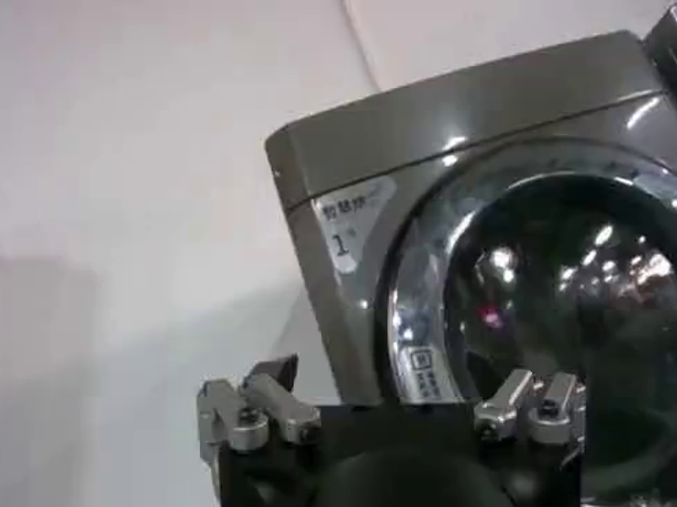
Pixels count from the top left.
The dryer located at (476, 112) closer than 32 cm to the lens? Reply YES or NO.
NO.
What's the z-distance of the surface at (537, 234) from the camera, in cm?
67.9 cm.
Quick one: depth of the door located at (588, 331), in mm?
665 mm.
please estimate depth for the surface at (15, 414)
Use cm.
134.6 cm.
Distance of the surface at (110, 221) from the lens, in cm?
151.1 cm.
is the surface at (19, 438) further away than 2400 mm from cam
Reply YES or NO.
NO.
